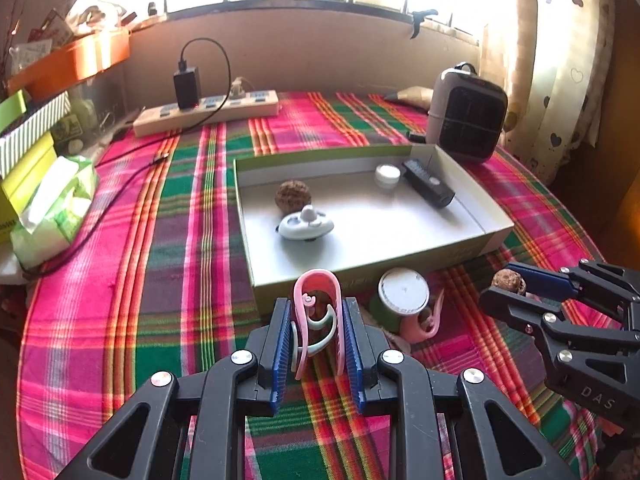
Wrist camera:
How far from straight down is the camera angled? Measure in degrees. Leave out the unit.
42

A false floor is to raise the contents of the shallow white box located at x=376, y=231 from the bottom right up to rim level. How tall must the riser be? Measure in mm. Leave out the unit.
35

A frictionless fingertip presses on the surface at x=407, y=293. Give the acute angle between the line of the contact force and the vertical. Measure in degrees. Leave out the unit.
1

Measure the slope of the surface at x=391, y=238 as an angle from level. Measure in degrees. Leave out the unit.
1

